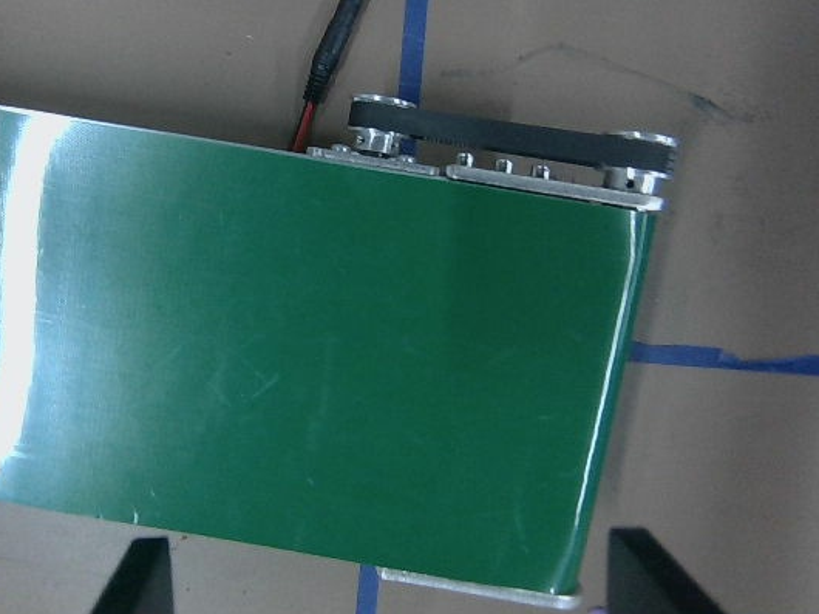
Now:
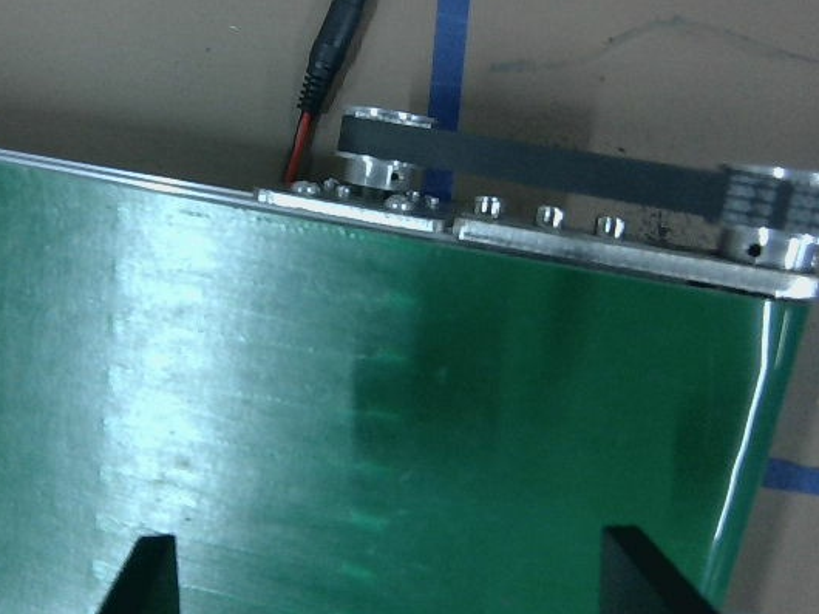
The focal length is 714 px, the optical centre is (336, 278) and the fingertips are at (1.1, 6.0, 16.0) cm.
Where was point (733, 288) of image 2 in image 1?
[615, 204]
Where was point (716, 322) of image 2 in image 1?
[606, 226]
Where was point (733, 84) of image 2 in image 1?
[598, 88]
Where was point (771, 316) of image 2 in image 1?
[636, 222]
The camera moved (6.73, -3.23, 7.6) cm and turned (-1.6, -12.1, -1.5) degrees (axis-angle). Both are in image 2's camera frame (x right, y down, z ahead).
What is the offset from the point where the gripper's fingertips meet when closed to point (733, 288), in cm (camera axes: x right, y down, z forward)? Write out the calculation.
Match in image 1: (615, 204)
Lens distortion: small
With the camera's turn undone = (615, 204) rotated by (1.6, 12.1, 1.5) degrees = (811, 184)
Parallax in y = 184 - 288 = -104 px
Pixels from centre = 184 - 278 = -94 px
Depth = (focal length * move down - pixels from centre * move ahead) / parallax = (714 * (-3.23) - (-94) * 7.6) / (-104) = (-2306.22 - (-714.4)) / (-104) = -1591.82 / (-104) = 15.3 cm
Right of the camera = (x - centre x) * depth / focal length = (733 - 336) * 15.3 / 714 = 8.5 cm
Down from the camera = (y - centre y) * depth / focal length = (288 - 278) * 15.3 / 714 = 0.2 cm
From the fingertips = (right, down, depth) - fingertips = (8.5, 0.2, 15.3) - (1.1, 6.0, 16.0) = (7.4, -5.8, -0.7) cm
Between the fingers? no
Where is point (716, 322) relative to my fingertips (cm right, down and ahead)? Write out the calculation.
Match in image 1: (606, 226)
Lens distortion: small
With the camera's turn undone = (606, 226) rotated by (1.6, 12.1, 1.5) degrees = (799, 209)
Parallax in y = 209 - 322 = -113 px
Pixels from centre = 209 - 278 = -69 px
Depth = (focal length * move down - pixels from centre * move ahead) / parallax = (714 * (-3.23) - (-69) * 7.6) / (-113) = (-2306.22 - (-524.4)) / (-113) = -1781.82 / (-113) = 15.8 cm
Right of the camera = (x - centre x) * depth / focal length = (716 - 336) * 15.8 / 714 = 8.4 cm
Down from the camera = (y - centre y) * depth / focal length = (322 - 278) * 15.8 / 714 = 1.0 cm
From the fingertips = (right, down, depth) - fingertips = (8.4, 1.0, 15.8) - (1.1, 6.0, 16.0) = (7.3, -5.0, -0.2) cm
Between the fingers? no
